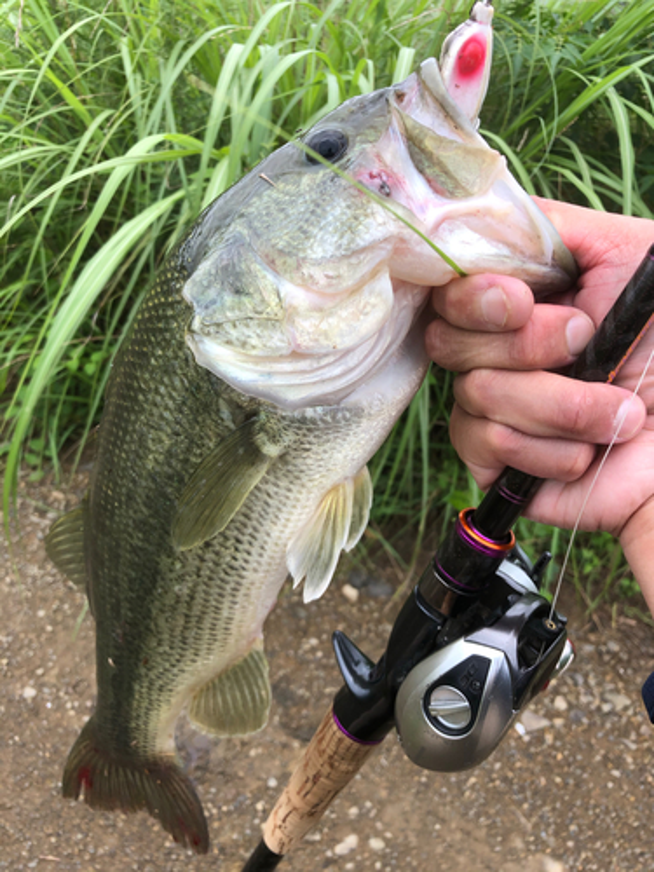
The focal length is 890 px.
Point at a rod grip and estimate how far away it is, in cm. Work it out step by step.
Position in the image: (314, 785)
Edge pixels: (271, 850), (346, 736)
Apparent size = sqrt((346 - 271)^2 + (850 - 736)^2) = 136 px
Actual size ≈ 6.9 cm
Distance from the camera = focal length * actual size / apparent size = 890 * 6.9 / 136 = 45.2 cm
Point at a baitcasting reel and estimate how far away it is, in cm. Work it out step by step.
Position in the image: (482, 679)
Edge pixels: (414, 761), (546, 600)
Apparent size = sqrt((546 - 414)^2 + (761 - 600)^2) = 208 px
Actual size ≈ 8.6 cm
Distance from the camera = focal length * actual size / apparent size = 890 * 8.6 / 208 = 36.8 cm
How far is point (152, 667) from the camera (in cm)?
46.3
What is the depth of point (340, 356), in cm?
35.7
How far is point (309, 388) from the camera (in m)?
0.36
